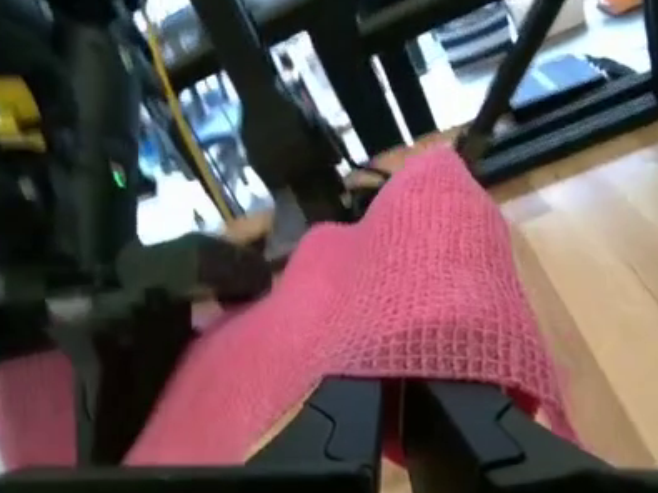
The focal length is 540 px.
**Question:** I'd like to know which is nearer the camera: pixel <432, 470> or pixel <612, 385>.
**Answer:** pixel <432, 470>

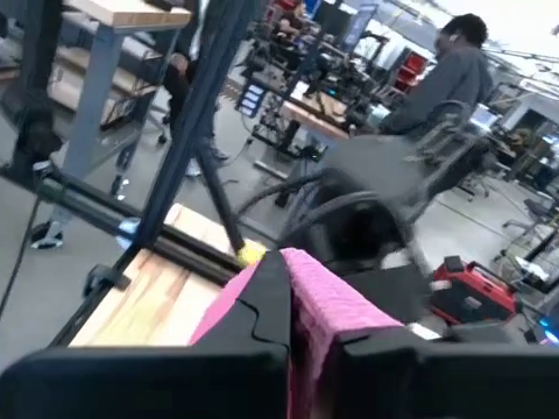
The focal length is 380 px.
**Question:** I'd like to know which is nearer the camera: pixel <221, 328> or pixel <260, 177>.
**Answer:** pixel <221, 328>

